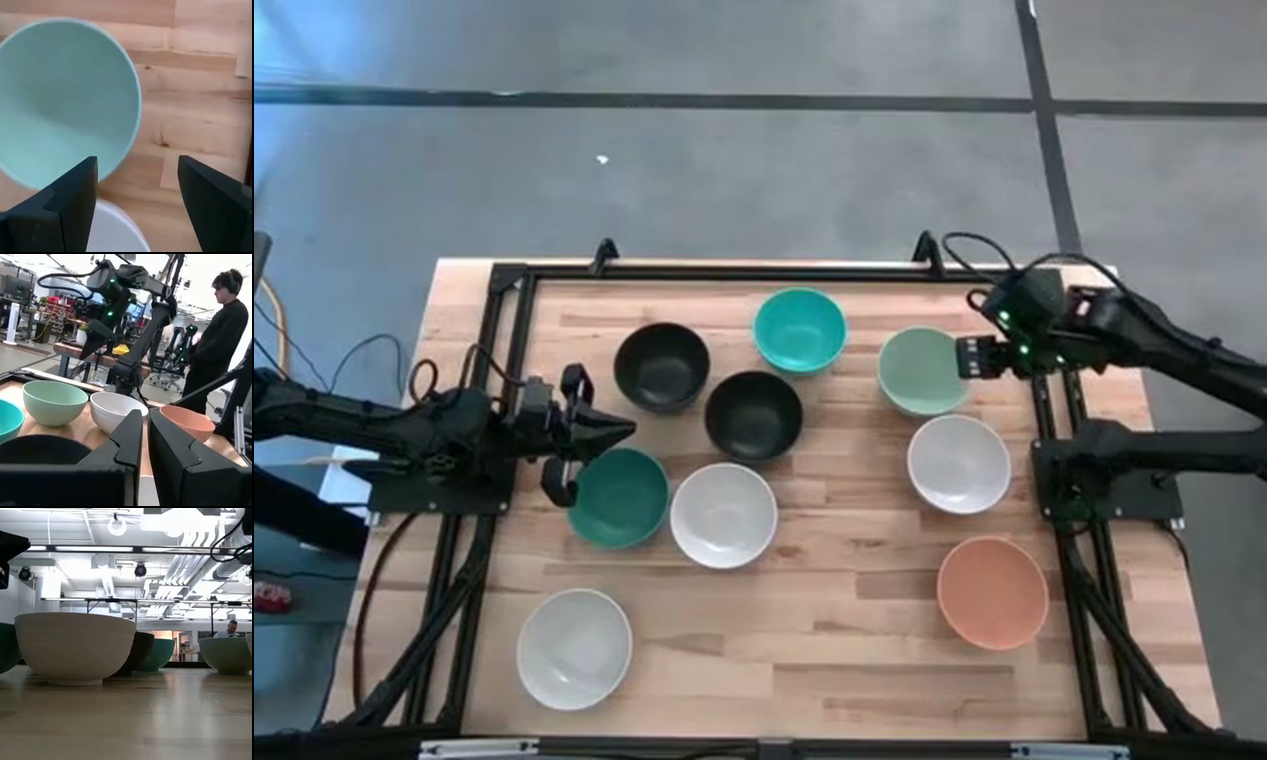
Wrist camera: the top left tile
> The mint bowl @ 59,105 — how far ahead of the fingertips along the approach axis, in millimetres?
Roughly 167 millimeters.
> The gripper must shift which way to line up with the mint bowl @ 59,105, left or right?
Left.
